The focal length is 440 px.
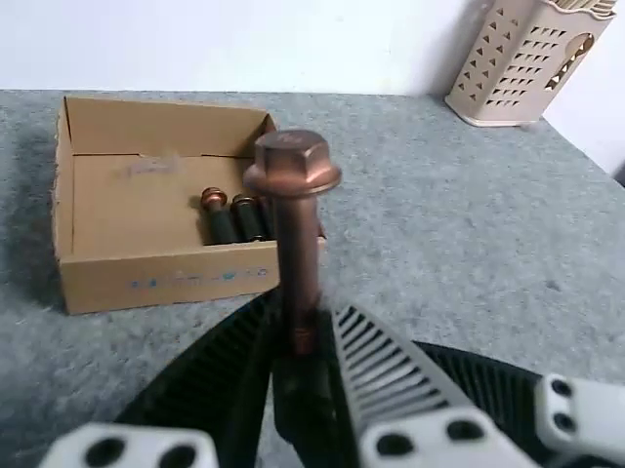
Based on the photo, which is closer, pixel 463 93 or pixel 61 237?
pixel 61 237

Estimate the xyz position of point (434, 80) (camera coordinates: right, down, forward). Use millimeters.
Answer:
(160, -201, 585)

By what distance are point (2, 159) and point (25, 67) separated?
0.380 ft

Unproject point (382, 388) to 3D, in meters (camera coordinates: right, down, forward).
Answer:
(0.014, 0.031, 0.088)

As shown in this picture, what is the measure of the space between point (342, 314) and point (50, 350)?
18.4cm

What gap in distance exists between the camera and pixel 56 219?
9.01 inches

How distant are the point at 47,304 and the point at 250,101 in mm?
276

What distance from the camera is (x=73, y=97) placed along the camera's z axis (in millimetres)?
300

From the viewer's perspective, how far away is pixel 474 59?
561 mm

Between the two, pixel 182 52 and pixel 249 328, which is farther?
pixel 182 52

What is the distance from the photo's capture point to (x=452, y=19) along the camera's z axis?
0.531m

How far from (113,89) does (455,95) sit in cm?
42.0

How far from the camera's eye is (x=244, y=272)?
26.7cm

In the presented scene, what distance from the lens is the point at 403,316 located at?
0.998 ft

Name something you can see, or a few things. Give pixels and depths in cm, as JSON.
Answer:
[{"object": "white wall", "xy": [245, 40], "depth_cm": 45.0}, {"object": "beige holder", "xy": [527, 58], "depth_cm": 52.2}]

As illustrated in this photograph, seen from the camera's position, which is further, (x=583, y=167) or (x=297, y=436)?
(x=583, y=167)

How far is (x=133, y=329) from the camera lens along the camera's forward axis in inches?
9.65

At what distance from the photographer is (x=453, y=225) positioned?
1.298ft
